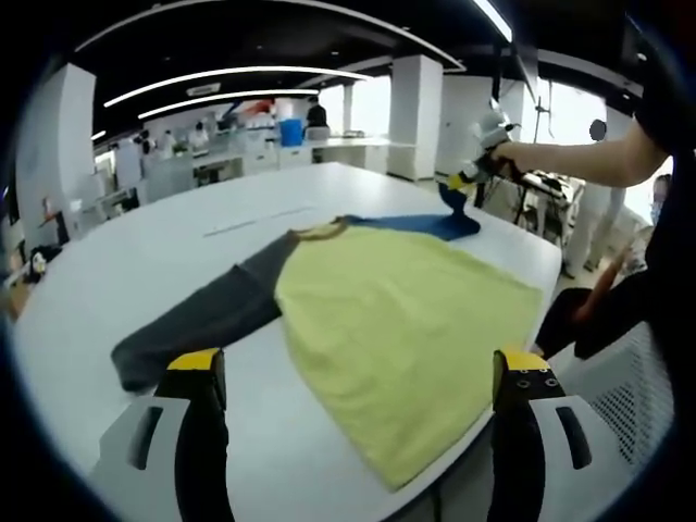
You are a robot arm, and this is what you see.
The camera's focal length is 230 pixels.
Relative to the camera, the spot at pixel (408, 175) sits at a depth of 4278 millimetres.
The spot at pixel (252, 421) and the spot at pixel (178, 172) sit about 1881 millimetres from each other.
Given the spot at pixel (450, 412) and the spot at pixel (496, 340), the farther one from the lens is the spot at pixel (496, 340).
